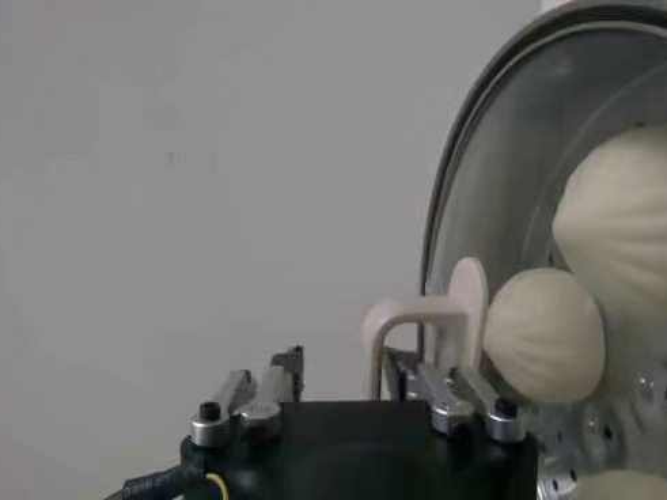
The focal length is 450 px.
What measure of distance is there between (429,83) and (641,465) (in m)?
0.416

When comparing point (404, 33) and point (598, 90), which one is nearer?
point (598, 90)

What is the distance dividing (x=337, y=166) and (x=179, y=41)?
0.724 ft

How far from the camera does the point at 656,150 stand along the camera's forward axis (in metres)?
0.170

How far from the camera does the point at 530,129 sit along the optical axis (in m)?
0.251

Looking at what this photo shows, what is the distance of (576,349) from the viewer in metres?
0.231

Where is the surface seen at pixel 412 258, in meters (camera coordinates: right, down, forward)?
(0.091, 0.010, 0.524)

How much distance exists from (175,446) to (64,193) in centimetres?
32.1

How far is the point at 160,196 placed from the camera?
499mm

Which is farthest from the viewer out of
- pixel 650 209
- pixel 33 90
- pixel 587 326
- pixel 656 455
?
pixel 33 90

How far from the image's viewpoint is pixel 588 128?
23.4 cm

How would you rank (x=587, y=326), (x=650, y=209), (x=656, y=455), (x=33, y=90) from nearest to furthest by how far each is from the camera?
(x=650, y=209) → (x=656, y=455) → (x=587, y=326) → (x=33, y=90)

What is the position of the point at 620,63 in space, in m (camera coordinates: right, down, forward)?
(0.127, -0.083, 0.201)

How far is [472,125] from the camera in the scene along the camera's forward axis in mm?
255

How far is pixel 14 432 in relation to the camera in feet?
1.673

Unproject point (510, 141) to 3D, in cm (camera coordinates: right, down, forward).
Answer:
(10.2, -6.2, 26.0)

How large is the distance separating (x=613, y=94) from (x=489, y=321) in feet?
0.440

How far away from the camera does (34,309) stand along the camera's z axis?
0.501m

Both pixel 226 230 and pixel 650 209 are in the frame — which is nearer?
pixel 650 209

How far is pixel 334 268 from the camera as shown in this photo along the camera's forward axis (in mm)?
519

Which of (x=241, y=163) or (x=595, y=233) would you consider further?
(x=241, y=163)

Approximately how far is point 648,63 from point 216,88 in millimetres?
410

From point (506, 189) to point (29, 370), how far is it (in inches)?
21.46
